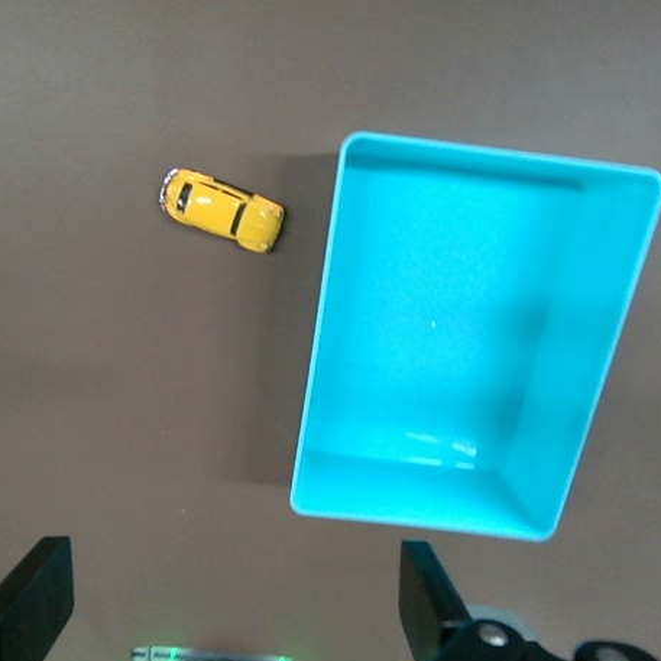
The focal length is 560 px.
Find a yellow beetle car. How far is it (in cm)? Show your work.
Pixel: (198, 201)
Opposite edges: (162, 185), (278, 232)
Size in the image = √((278 - 162)² + (232 - 185)²) = 125 px
True size ≈ 11.2 cm
Depth = focal length · true size / size in the image = 560 · 11.2 / 125 = 50.2 cm
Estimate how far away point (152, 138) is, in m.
0.495
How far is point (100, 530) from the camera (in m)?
0.621
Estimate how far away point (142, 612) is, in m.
0.656
